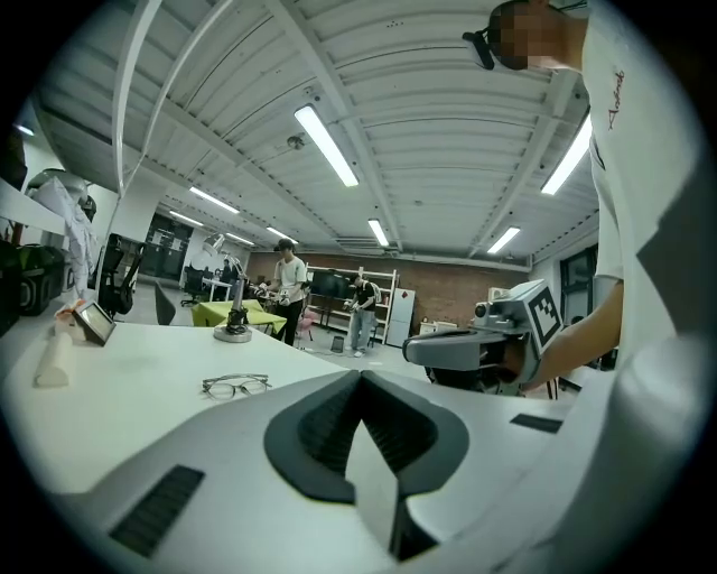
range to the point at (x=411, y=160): 1.9 m
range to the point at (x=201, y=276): 3.5 m
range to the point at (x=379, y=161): 2.0 m
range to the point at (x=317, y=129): 1.3 m
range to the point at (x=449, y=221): 3.1 m
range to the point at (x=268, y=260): 5.0 m
